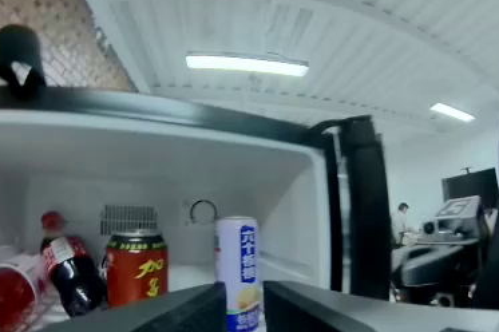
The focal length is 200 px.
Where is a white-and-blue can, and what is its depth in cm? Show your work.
Position in the image: (237, 273)
Endpoints: (218, 276), (257, 274)
Apparent span = √((257 − 218)² + (276 − 274)²) = 39 px
True span ≈ 4.8 cm
Distance from the camera = focal length × true span ÷ apparent span = 200 × 4.8 ÷ 39 = 24.6 cm
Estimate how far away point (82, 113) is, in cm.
11.9
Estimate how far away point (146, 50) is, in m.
2.06
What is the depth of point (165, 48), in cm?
207.5
